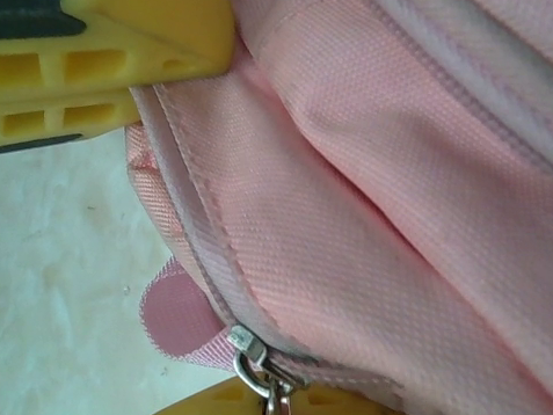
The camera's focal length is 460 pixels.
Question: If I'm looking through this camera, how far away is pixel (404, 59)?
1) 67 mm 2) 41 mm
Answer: 1) 67 mm

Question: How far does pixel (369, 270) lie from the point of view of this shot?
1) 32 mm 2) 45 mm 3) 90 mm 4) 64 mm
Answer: 4) 64 mm

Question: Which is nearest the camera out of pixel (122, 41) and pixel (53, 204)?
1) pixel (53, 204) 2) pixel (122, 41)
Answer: 2) pixel (122, 41)

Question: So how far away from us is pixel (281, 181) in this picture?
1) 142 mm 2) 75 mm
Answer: 2) 75 mm

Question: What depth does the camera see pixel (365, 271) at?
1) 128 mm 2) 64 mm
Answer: 2) 64 mm

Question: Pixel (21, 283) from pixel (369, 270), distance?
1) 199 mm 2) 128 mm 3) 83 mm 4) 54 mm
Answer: 1) 199 mm

